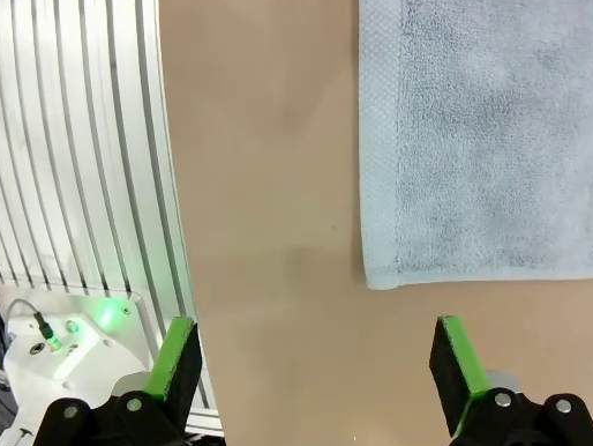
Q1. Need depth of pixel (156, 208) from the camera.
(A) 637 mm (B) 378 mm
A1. (B) 378 mm

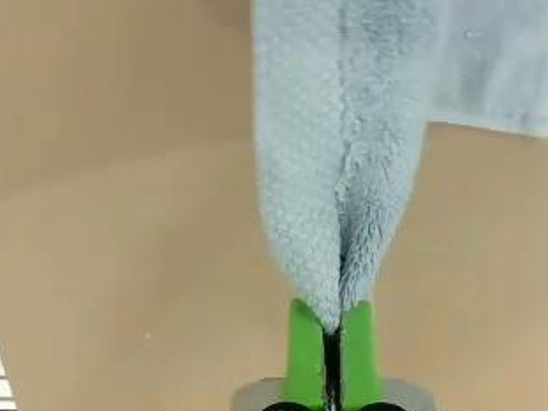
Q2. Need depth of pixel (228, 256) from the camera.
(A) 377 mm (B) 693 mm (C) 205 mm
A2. (A) 377 mm

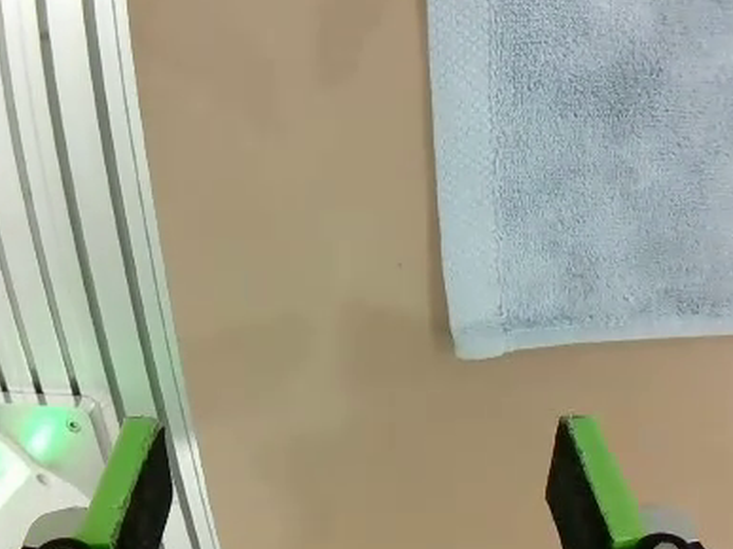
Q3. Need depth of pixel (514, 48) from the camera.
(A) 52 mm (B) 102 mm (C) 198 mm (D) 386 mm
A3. (C) 198 mm

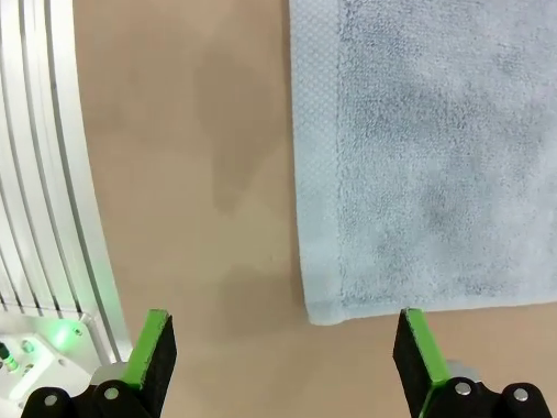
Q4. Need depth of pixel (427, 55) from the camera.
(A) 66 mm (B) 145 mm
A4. (B) 145 mm

